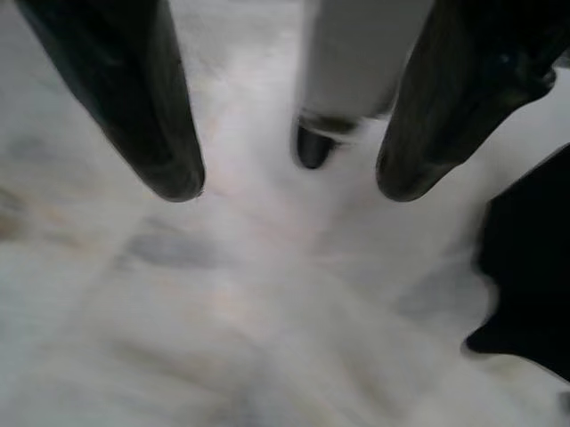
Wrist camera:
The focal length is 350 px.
### Figure out whether the spot at pixel <454, 157> or the spot at pixel <317, 163> is nearer the camera. Answer in a sentence.
Of the spot at pixel <317, 163> and the spot at pixel <454, 157>, the lower depth value goes to the spot at pixel <454, 157>.

### In this image, is the spot at pixel <184, 174> over 20 centimetres away from the camera?
No

### What is the distance between the camera and the spot at pixel <187, 180>? Answer in a sentence.
The z-distance from the camera to the spot at pixel <187, 180> is 9.1 centimetres.

### Compute the norm of the vector from the spot at pixel <454, 157> to the spot at pixel <154, 208>. Answer in a sentence.
Measured in 3D, the distance from the spot at pixel <454, 157> to the spot at pixel <154, 208> is 59.4 centimetres.

### How far from the camera would you say the spot at pixel <302, 162> is? Answer in a sentence.
The spot at pixel <302, 162> sits 59.3 centimetres from the camera.

### how far the spot at pixel <317, 163> from the spot at pixel <226, 190>
Answer in a sentence.
The straight-line distance between the spot at pixel <317, 163> and the spot at pixel <226, 190> is 15.9 centimetres.

### Between the spot at pixel <187, 180> and the spot at pixel <302, 162>, what's the distance? Reply in plain English.
Straight-line distance, the spot at pixel <187, 180> to the spot at pixel <302, 162>: 51.2 centimetres.

